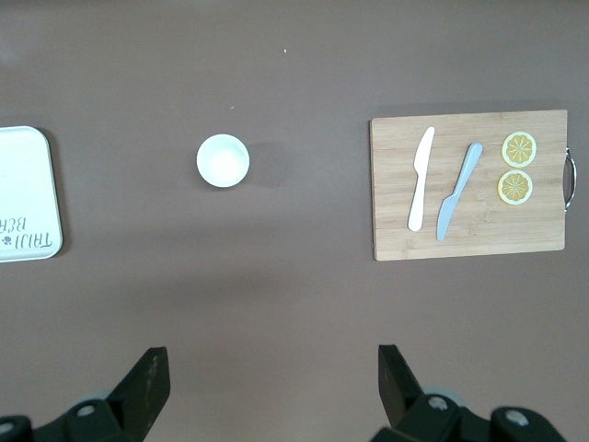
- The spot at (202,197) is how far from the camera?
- 60 centimeters
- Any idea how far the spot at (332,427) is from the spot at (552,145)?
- 63 centimeters
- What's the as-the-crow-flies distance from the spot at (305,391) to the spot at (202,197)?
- 39 centimeters
